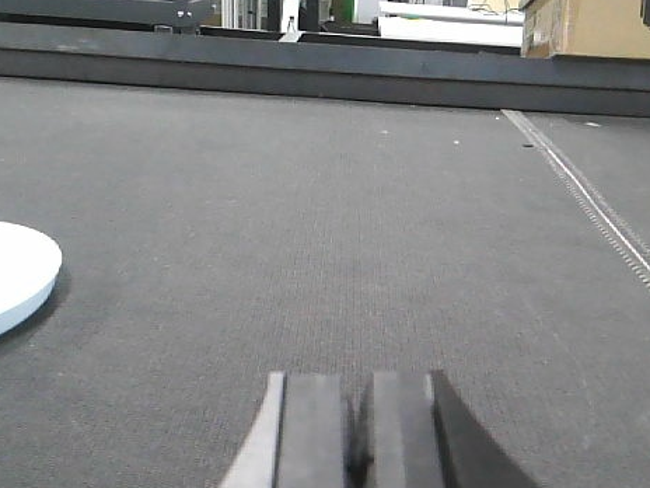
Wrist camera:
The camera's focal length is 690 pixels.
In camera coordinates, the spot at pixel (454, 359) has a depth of 0.393 metres.
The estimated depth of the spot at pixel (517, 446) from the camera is 0.327 metres.
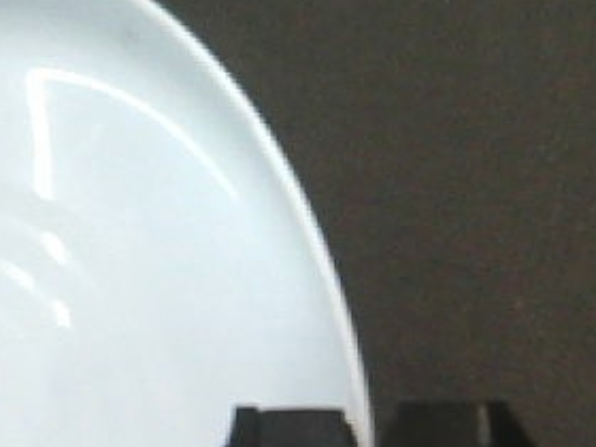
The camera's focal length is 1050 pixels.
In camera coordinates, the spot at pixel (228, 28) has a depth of 0.548 metres.
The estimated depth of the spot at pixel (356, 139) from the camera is 0.497 metres.
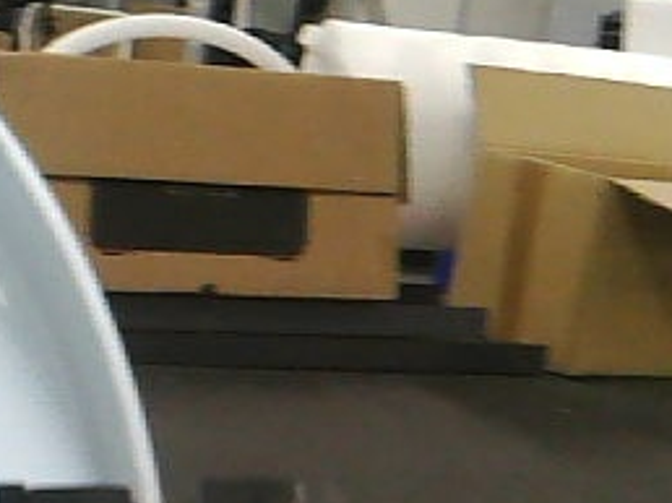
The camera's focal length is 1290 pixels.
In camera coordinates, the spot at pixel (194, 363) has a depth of 1.250 metres.
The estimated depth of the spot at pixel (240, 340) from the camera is 1.258 metres.
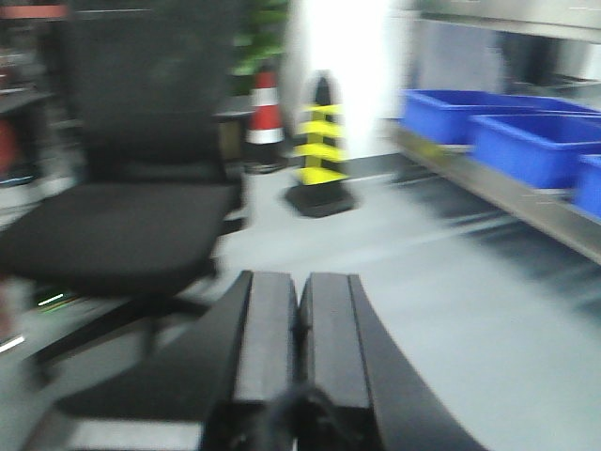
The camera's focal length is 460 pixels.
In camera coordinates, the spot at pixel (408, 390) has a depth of 0.079 metres.
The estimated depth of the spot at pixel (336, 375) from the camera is 0.083 metres.
